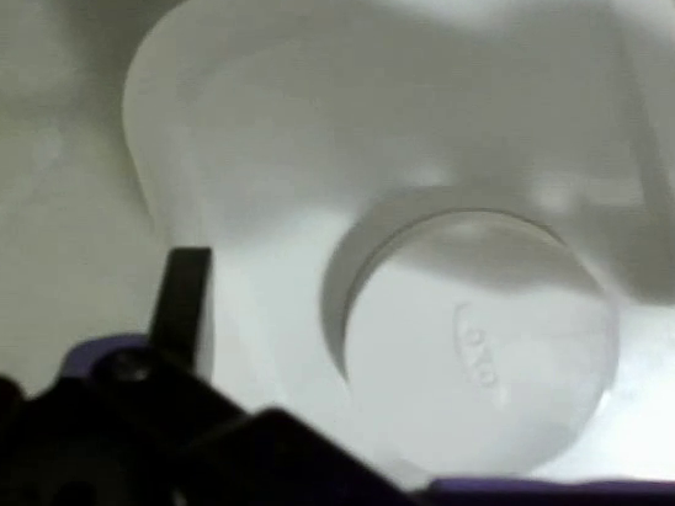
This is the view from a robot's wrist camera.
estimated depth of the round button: 175 mm
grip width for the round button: 51 mm
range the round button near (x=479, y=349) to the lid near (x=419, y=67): 56 mm
